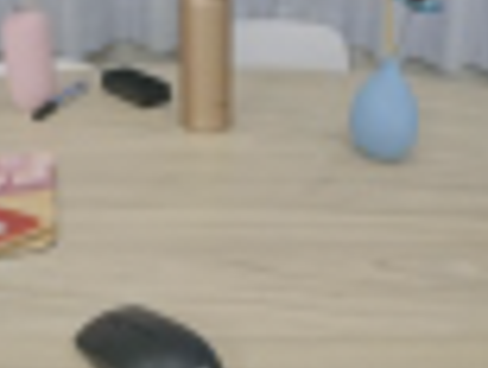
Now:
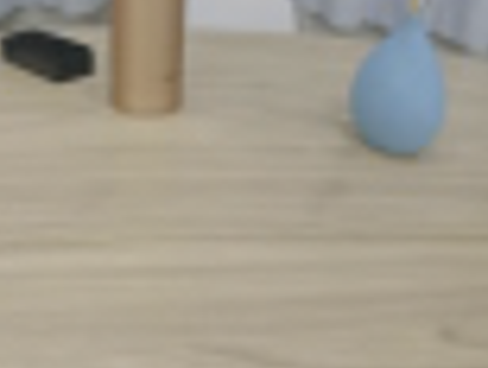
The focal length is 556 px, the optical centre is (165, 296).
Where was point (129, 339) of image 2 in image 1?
[179, 255]
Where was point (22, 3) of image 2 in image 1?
[116, 38]
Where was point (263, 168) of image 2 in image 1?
[280, 168]
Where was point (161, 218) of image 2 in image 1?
[206, 195]
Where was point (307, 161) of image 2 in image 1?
[313, 164]
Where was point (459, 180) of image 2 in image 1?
[430, 178]
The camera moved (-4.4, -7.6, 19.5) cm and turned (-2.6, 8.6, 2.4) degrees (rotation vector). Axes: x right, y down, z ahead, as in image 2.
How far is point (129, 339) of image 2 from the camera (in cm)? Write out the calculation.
Same point in image 1: (179, 255)
Lens distortion: small
Without the rotation = (179, 255) rotated by (2.6, -8.6, -2.4) degrees = (93, 230)
Shift in y = 230 - 339 = -109 px
Pixels from centre = 230 - 296 = -66 px
Depth = (focal length * move down - pixels from centre * move ahead) / shift = (556 * (-7.6) - (-66) * 19.5) / (-109) = (-4225.6 - (-1287)) / (-109) = -2938.6 / (-109) = 27.0 cm
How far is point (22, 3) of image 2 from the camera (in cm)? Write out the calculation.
Same point in image 1: (116, 38)
Lens distortion: too large to triangulate
Depth by eye ~ 100.7 cm
